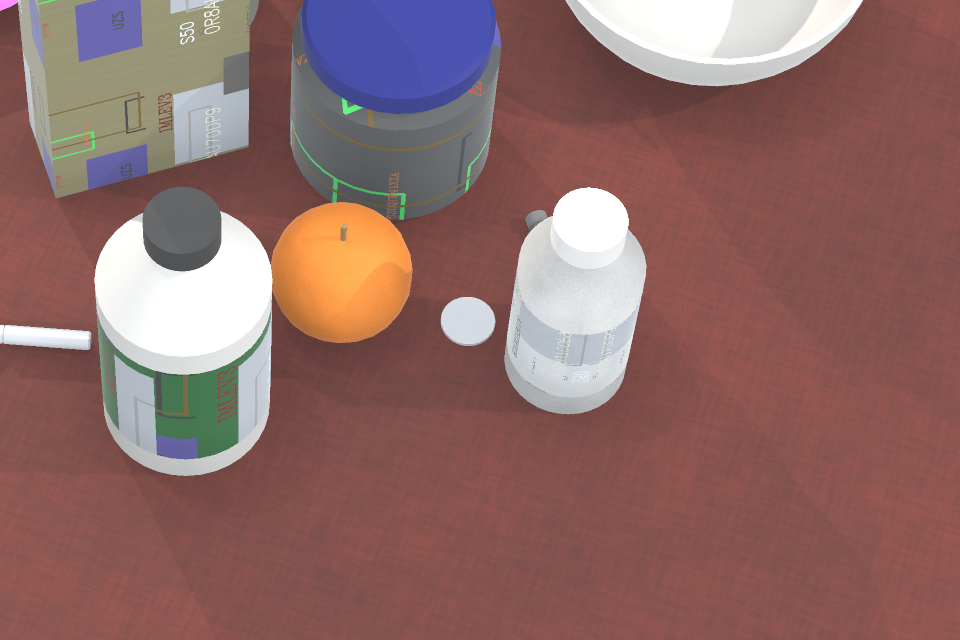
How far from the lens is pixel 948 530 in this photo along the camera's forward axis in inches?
53.00

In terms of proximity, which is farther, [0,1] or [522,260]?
[0,1]

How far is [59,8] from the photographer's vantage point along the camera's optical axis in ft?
4.199

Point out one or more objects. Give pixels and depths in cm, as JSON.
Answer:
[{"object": "jar", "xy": [393, 100], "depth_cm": 132.3}]

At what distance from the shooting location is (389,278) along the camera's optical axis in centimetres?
133.6

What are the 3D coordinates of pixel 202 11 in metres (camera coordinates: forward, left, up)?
(1.316, 0.113, 0.126)

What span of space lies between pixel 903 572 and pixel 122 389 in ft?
1.084

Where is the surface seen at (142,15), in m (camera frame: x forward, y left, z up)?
(1.304, 0.136, 0.123)

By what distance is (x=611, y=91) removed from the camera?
144.5 centimetres

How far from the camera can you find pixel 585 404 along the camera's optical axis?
1357mm

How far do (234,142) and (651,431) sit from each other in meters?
0.224

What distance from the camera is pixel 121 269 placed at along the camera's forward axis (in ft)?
4.099

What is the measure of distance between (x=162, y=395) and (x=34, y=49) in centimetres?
16.0

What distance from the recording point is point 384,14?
4.398 feet

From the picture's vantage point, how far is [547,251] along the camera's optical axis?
1289 millimetres

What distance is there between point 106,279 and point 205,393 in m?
0.062

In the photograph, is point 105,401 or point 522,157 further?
point 522,157

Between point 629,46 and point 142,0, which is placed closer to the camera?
point 142,0
